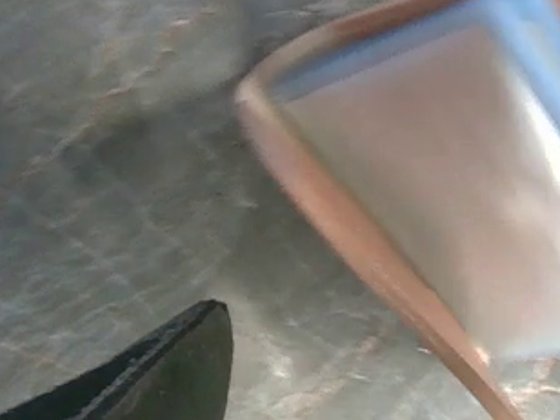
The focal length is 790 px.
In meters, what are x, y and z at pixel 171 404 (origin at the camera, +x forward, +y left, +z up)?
(0.111, 0.014, -0.027)

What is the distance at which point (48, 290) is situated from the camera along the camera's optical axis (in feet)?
0.556

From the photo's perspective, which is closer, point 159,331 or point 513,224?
point 159,331

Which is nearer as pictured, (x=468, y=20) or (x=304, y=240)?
(x=468, y=20)

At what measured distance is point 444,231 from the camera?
15.5 cm

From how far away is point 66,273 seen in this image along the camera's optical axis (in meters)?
0.171

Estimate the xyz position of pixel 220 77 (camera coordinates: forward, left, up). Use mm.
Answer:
(179, 12, 29)

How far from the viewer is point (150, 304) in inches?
7.04

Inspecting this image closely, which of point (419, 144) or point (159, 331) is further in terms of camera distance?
point (419, 144)

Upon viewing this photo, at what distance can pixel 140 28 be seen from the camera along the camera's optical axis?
171 millimetres

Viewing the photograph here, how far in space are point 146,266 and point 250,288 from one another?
2.5 centimetres

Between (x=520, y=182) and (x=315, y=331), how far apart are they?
0.075 meters

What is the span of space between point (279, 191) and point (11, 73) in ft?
0.200

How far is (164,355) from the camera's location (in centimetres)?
11.6

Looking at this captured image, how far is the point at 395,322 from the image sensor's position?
207 millimetres

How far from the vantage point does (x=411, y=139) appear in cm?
14.8

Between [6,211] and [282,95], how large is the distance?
0.058m

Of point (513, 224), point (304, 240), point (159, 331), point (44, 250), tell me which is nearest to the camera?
point (159, 331)

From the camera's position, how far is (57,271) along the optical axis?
17.0cm

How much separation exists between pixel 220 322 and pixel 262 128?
5.0 centimetres

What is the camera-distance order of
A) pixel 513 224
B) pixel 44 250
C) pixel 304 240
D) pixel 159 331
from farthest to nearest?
pixel 304 240, pixel 44 250, pixel 513 224, pixel 159 331

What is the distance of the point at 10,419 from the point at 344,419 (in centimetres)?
12.0

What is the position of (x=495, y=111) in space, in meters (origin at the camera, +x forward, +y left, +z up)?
(0.137, -0.039, 0.018)
